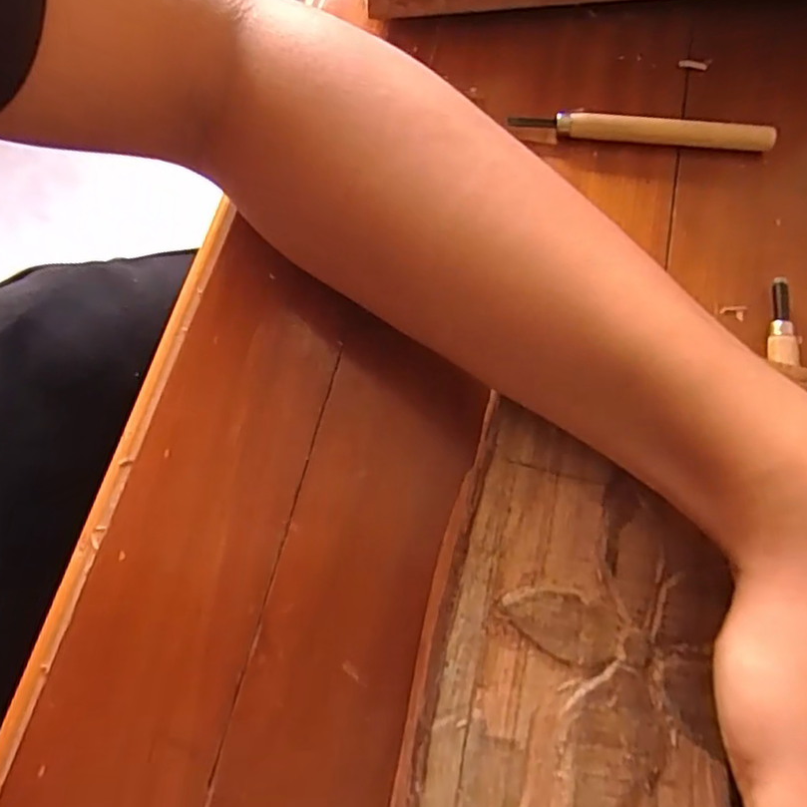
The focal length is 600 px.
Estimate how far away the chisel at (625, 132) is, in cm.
29.4
